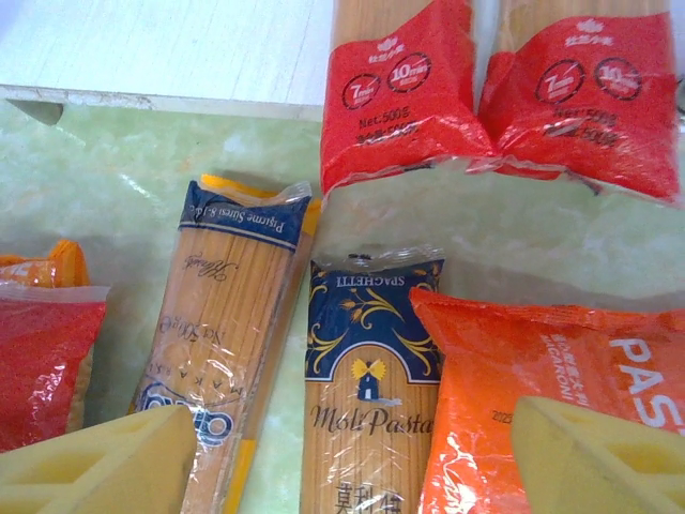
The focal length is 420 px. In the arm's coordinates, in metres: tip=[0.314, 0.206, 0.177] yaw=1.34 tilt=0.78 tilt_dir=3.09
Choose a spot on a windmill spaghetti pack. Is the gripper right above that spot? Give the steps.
Windmill spaghetti pack: at (369, 396)
Going straight down, the gripper lands at: (399, 408)
Error right in the picture ~ -0.016 m
Error up in the picture ~ 0.007 m
Picture right, in the arm's axes = (cos(yaw), sin(yaw)) = (cos(1.34), sin(1.34)) = (0.229, 0.973)
Picture up, in the arm's axes = (-sin(yaw), cos(yaw)) = (-0.973, 0.229)
Move = error right * picture right + error up * picture up = -0.016 * (0.229, 0.973) + 0.007 * (-0.973, 0.229) = (-0.010, -0.014) m
Target = tip + move = (0.314, 0.206) + (-0.010, -0.014) = (0.304, 0.192) m
Distance to move = sqrt((-0.010)**2 + (-0.014)**2) = 0.017 m
Lined up (within 0.02 m)? 0.017 < 0.02, so yes
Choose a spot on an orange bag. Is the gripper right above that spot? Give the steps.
Orange bag: at (535, 364)
Going straight down, the gripper lands at: (399, 408)
Error right in the picture ~ 0.064 m
Error up in the picture ~ 0.018 m
Picture right, in the arm's axes = (cos(yaw), sin(yaw)) = (cos(1.34), sin(1.34)) = (0.229, 0.973)
Picture up, in the arm's axes = (-sin(yaw), cos(yaw)) = (-0.973, 0.229)
Move = error right * picture right + error up * picture up = 0.064 * (0.229, 0.973) + 0.018 * (-0.973, 0.229) = (-0.003, 0.066) m
Target = tip + move = (0.314, 0.206) + (-0.003, 0.066) = (0.311, 0.272) m
Distance to move = sqrt((-0.003)**2 + 0.066**2) = 0.066 m
Lined up (within 0.02 m)? 0.066 >= 0.02, so no
